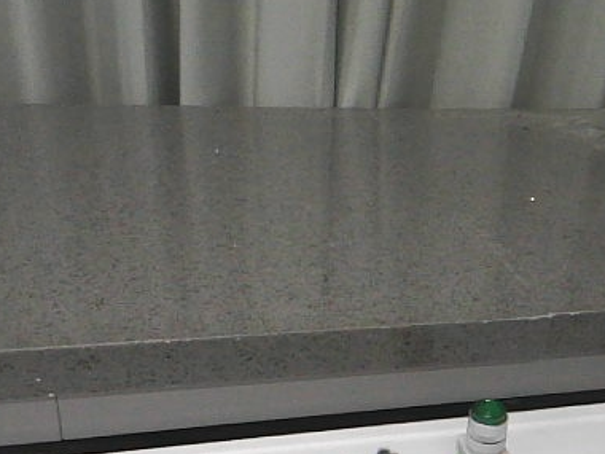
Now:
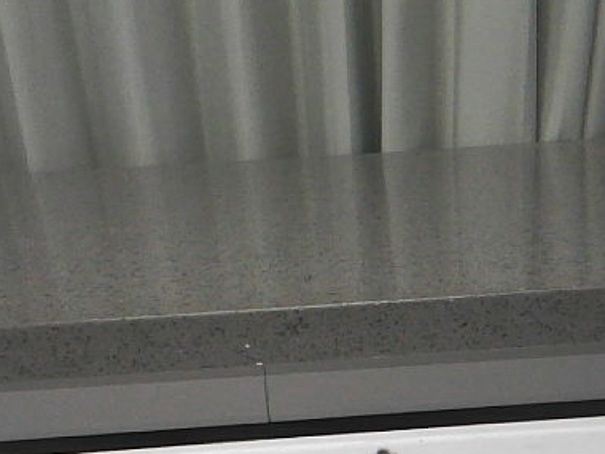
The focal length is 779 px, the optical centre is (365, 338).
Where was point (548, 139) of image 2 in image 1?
[345, 105]
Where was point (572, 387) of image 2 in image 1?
[344, 404]
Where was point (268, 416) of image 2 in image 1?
[58, 435]
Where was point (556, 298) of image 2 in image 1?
[330, 337]
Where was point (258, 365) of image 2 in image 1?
[50, 396]
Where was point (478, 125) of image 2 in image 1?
[278, 85]
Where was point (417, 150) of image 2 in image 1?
[217, 105]
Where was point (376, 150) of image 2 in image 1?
[174, 101]
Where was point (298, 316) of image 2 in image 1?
[90, 353]
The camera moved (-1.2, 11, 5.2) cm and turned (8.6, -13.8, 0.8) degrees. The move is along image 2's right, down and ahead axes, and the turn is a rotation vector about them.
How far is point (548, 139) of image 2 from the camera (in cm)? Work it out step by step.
Match in image 1: (345, 105)
Lens distortion: small
With the camera's turn undone = (345, 105) rotated by (-8.6, 13.8, -0.8) degrees = (531, 224)
Disparity in y = 224 - 139 = 85 px
Pixels from centre = 224 - 338 = -114 px
Depth = (focal length * move down - pixels from centre * move ahead) / disparity = (779 * 11 - (-114) * 5.2) / 85 = (8569 - (-592.8)) / 85 = 9161.8 / 85 = 107.8 cm
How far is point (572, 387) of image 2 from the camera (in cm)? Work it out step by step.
Match in image 1: (344, 404)
Lens distortion: small
With the camera's turn undone = (344, 404) rotated by (-8.6, 13.8, -0.8) degrees = (538, 527)
Disparity in y = 527 - 387 = 140 px
Pixels from centre = 527 - 338 = 189 px
Depth = (focal length * move down - pixels from centre * move ahead) / disparity = (779 * 11 - 189 * 5.2) / 140 = (8569 - 982.8) / 140 = 7586.2 / 140 = 54.2 cm
